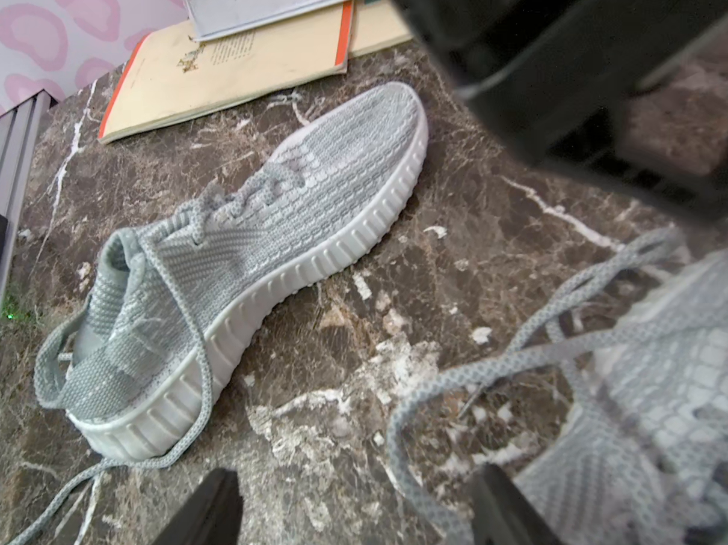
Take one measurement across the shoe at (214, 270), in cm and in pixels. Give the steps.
Real span: about 23.6 cm
Opposite edges: (73, 422), (389, 83)
Apparent span = sqrt((389 - 73)^2 + (422 - 83)^2) = 463 px
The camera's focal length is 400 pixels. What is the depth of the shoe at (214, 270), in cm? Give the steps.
Depth = focal length * real span / apparent span = 400 * 23.6 / 463 = 20.4 cm
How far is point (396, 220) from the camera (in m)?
0.240
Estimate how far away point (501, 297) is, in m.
0.197
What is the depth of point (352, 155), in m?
0.240
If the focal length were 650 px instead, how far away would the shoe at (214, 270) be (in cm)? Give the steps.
Depth = focal length * real span / apparent span = 650 * 23.6 / 463 = 33.1 cm
